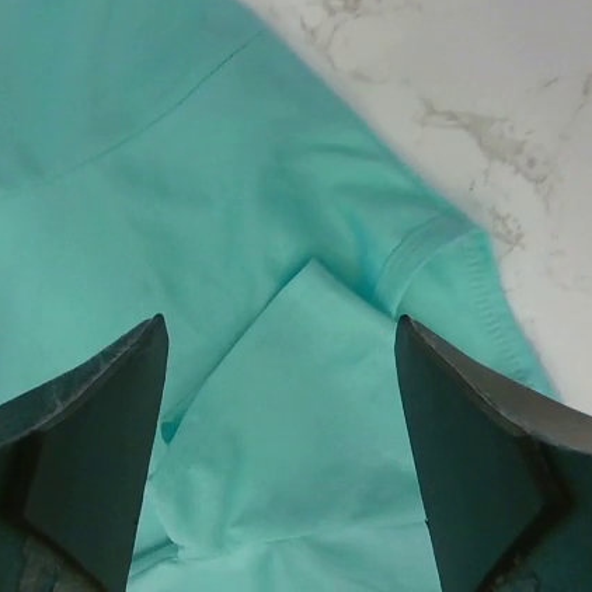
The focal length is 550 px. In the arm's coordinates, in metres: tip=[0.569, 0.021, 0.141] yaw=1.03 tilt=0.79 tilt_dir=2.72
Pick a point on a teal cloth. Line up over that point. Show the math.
Teal cloth: at (135, 157)
Where the gripper would land: (310, 280)
Gap right in the picture ≈ -0.085 m
Gap up in the picture ≈ 0.061 m
Picture right, in the arm's axes = (cos(yaw), sin(yaw)) = (cos(1.03), sin(1.03)) = (0.515, 0.857)
Picture up, in the arm's axes = (-sin(yaw), cos(yaw)) = (-0.857, 0.515)
Move = gap right · picture right + gap up · picture up = -0.085 · (0.515, 0.857) + 0.061 · (-0.857, 0.515) = (-0.096, -0.041) m
Target = tip + move = (0.569, 0.021) + (-0.096, -0.041) = (0.473, -0.020) m
Distance to move = √((-0.096)² + (-0.041)²) = 0.104 m
Lined up before moving (within 0.02 m)? 0.104 ≥ 0.02, so no
